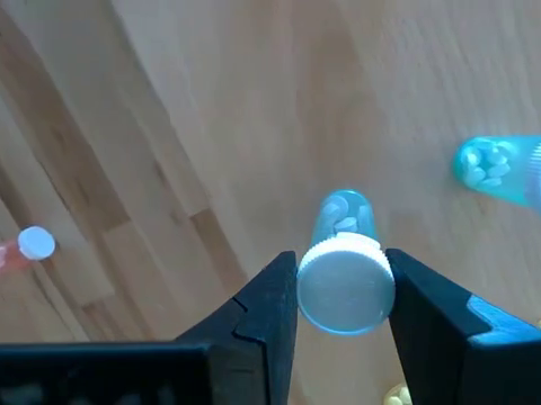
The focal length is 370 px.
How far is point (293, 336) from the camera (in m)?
0.091
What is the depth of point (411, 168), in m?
0.154
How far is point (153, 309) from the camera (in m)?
0.316
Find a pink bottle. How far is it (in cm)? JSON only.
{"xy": [5, 259], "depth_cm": 30.4}
